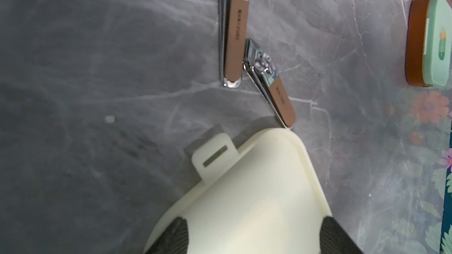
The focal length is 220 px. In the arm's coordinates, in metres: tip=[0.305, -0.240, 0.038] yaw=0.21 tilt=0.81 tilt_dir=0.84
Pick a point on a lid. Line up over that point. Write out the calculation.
Lid: at (252, 195)
Spot straight below the gripper: (230, 208)
Offset right in the image ≈ 0.015 m
Offset up in the image ≈ 0.003 m
Image right, in the arm's axes = (cos(yaw), sin(yaw)) = (cos(0.21), sin(0.21)) = (0.978, 0.208)
Image up, in the arm's axes = (-sin(yaw), cos(yaw)) = (-0.208, 0.978)
Move = offset right · image right + offset up · image up = 0.015 · (0.978, 0.208) + 0.003 · (-0.208, 0.978) = (0.014, 0.006) m
Goal = tip + move = (0.305, -0.240) + (0.014, 0.006) = (0.319, -0.234) m
Distance to move = √(0.014² + 0.006²) = 0.015 m
Lined up before the move (within 0.02 m)? 0.015 < 0.02, so yes
